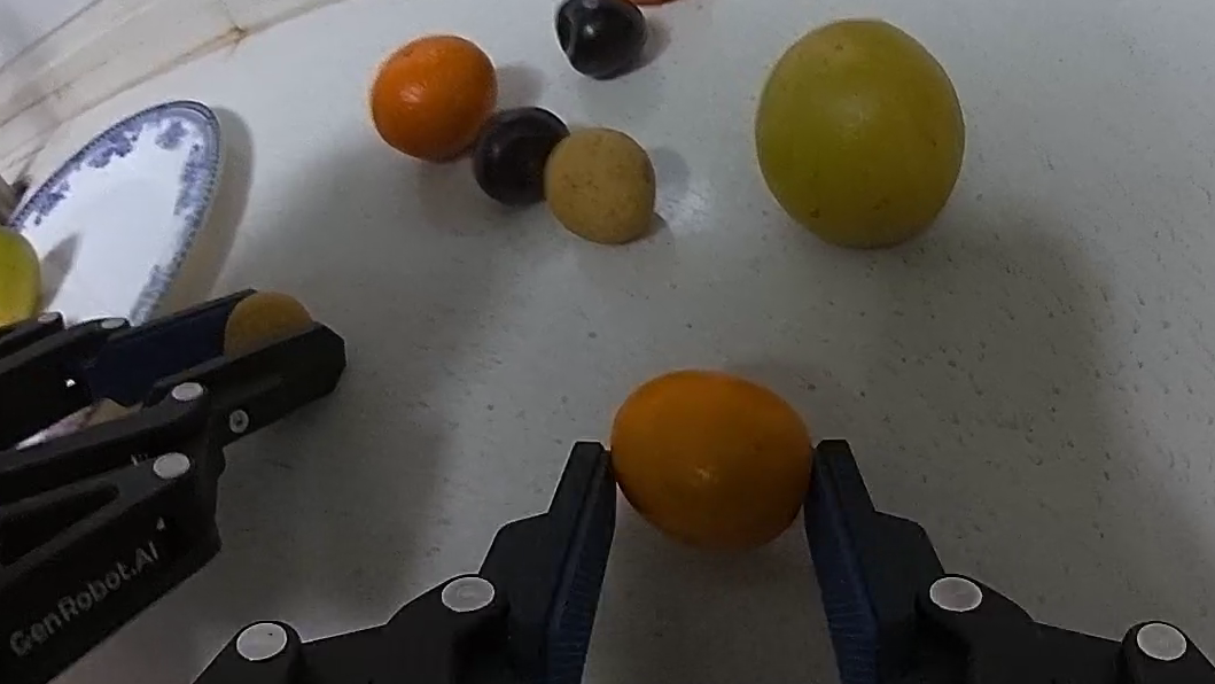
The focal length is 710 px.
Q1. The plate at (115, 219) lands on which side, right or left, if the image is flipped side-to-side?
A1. Right.

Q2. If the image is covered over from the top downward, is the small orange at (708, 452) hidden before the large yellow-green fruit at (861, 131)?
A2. No.

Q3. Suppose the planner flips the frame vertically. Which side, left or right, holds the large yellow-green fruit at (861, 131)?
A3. Right.

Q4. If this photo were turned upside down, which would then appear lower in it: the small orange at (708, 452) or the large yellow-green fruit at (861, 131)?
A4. The large yellow-green fruit.

